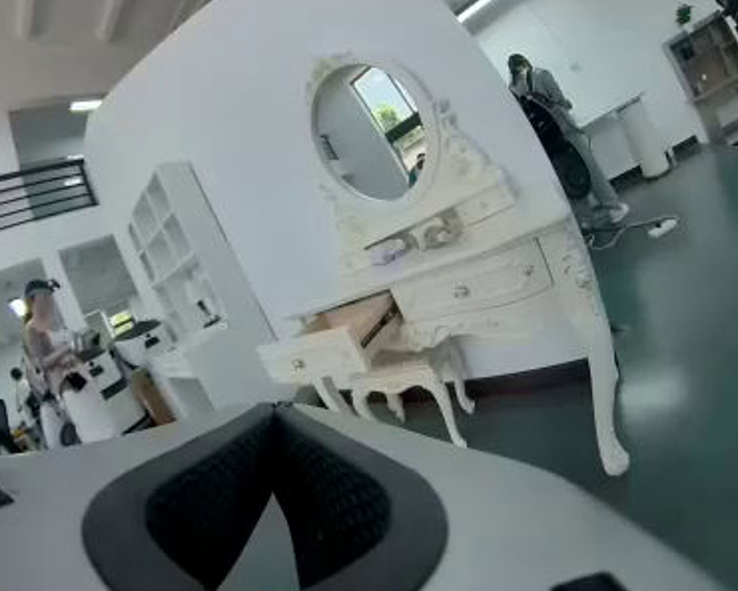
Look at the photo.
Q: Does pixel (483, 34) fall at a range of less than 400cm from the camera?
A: yes
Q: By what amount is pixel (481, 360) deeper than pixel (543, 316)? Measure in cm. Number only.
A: 62
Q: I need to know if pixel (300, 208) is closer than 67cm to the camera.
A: no
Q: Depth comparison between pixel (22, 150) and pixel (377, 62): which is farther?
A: pixel (22, 150)
